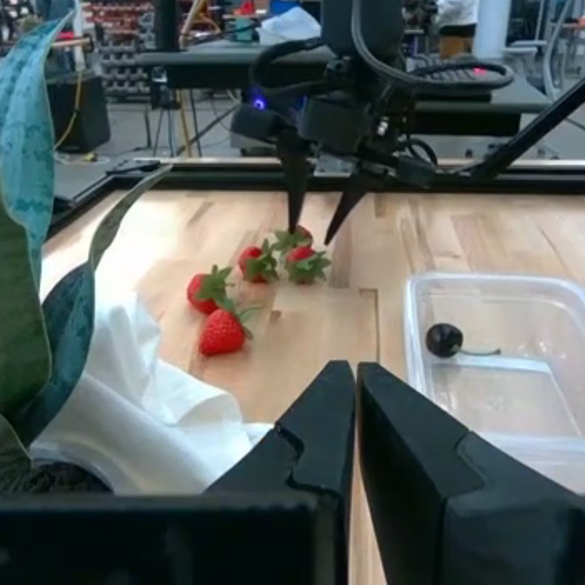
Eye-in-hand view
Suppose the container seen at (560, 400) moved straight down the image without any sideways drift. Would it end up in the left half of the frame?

no

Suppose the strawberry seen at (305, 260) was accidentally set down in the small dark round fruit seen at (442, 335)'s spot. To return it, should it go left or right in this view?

left

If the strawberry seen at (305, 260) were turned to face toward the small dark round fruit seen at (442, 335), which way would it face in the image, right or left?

right

